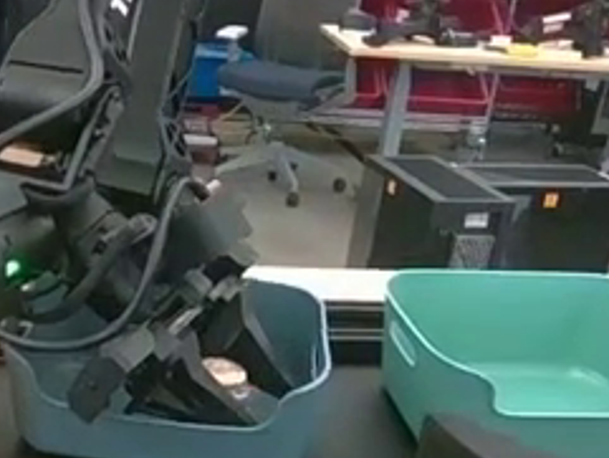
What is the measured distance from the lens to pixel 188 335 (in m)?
0.451

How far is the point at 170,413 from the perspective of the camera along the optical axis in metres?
0.466

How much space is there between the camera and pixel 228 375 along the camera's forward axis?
51.8 cm

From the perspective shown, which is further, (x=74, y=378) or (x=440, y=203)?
(x=440, y=203)

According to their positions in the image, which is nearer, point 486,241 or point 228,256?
point 228,256

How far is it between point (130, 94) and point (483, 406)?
279 millimetres

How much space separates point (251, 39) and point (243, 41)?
0.116 feet

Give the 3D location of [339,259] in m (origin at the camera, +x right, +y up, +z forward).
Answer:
(0.114, -0.114, 3.084)

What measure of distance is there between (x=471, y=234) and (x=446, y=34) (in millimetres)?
1416

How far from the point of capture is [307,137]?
15.189ft

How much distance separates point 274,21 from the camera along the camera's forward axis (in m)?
3.621

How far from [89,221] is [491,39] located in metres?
3.361

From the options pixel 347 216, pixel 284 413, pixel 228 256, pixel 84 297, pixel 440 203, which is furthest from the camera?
pixel 347 216

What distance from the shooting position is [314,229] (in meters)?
3.345

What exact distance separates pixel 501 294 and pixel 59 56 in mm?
377

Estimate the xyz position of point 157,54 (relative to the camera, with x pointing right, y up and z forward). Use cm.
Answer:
(-9.4, 11.1, 52.5)

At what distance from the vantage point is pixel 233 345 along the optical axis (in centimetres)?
52.0

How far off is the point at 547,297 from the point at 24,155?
0.412 m

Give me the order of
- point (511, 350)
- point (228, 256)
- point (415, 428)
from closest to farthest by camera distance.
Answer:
point (228, 256), point (415, 428), point (511, 350)

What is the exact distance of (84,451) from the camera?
1.514 ft

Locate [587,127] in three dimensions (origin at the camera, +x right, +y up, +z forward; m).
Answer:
(1.444, 0.516, 4.815)

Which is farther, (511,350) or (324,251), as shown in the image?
(324,251)

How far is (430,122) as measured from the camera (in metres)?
4.645
